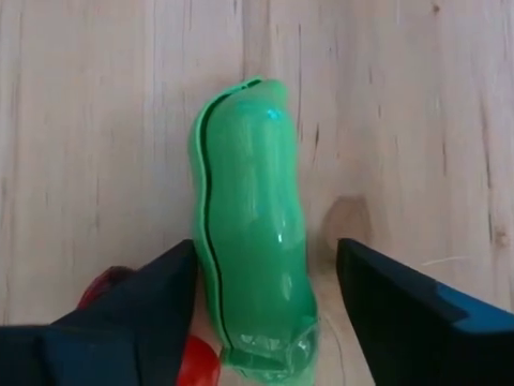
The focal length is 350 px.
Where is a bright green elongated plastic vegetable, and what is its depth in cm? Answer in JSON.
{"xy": [250, 228], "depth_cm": 8.7}
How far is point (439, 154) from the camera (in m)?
0.116
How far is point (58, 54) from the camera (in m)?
0.121
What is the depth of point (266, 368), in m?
0.089
